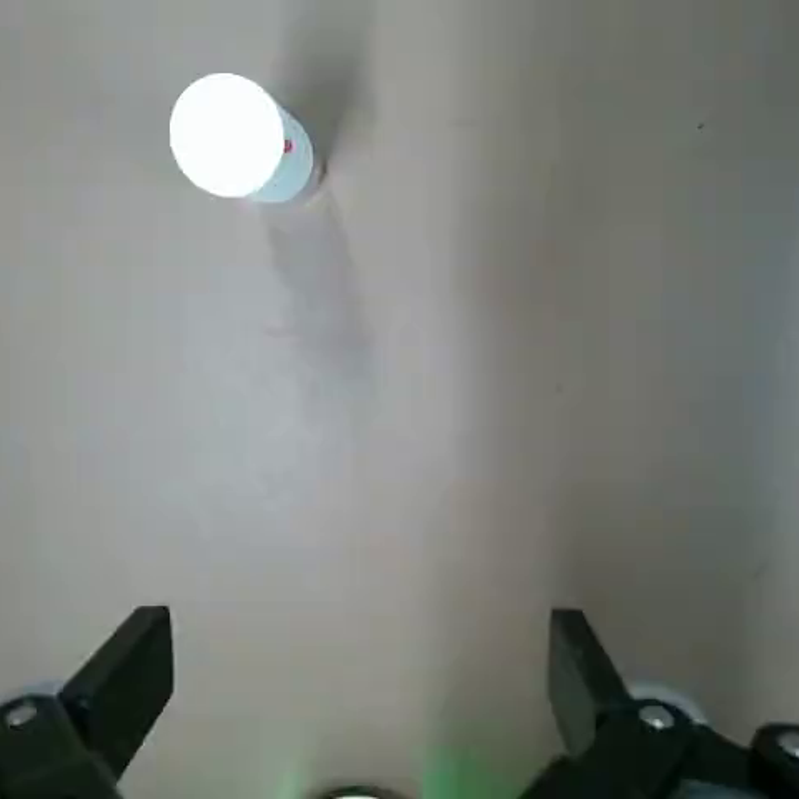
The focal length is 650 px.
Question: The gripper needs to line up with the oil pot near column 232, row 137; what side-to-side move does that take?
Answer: For the oil pot near column 232, row 137: 3.2 inches left.

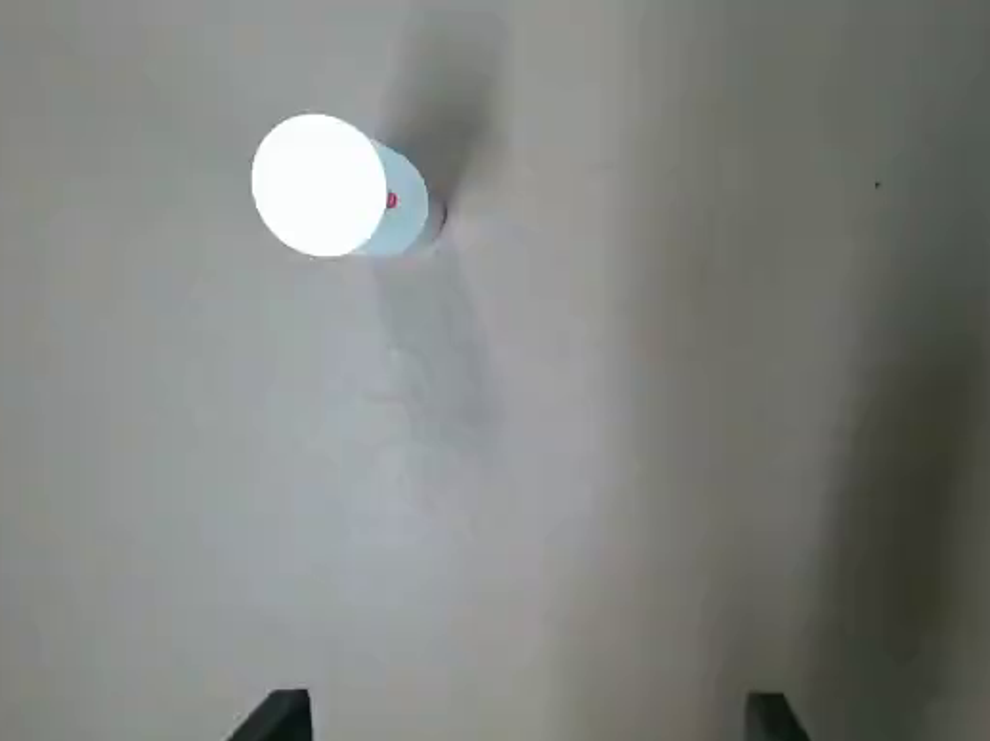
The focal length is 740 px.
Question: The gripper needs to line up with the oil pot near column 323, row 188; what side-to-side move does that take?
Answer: For the oil pot near column 323, row 188: 4.1 inches left.

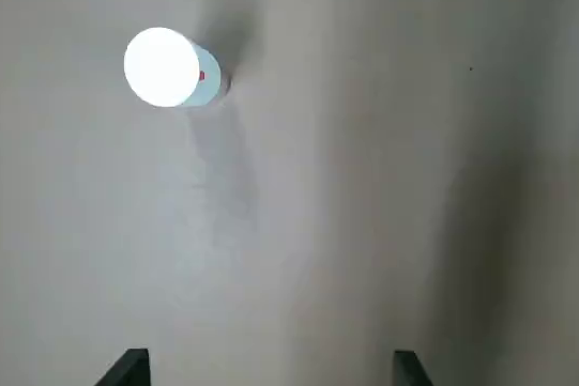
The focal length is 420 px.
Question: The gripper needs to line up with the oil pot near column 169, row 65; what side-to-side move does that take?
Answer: For the oil pot near column 169, row 65: 3.7 inches left.

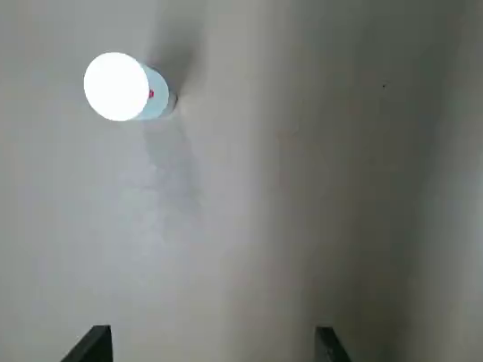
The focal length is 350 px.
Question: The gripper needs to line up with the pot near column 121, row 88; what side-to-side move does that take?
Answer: For the pot near column 121, row 88: 3.8 inches left.

